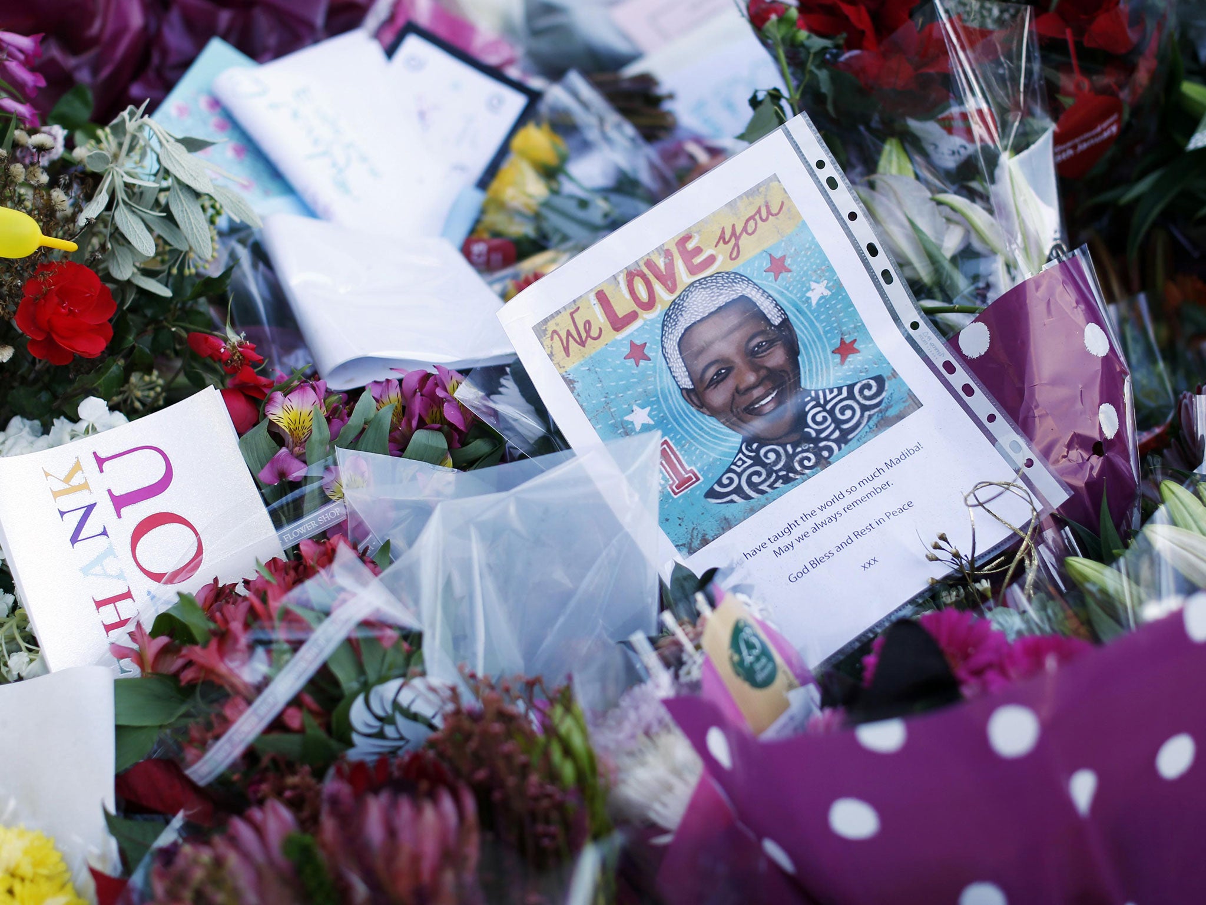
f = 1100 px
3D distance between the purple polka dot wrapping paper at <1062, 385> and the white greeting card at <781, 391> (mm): 181
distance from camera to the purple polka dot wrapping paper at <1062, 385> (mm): 720
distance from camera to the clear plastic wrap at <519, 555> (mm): 657
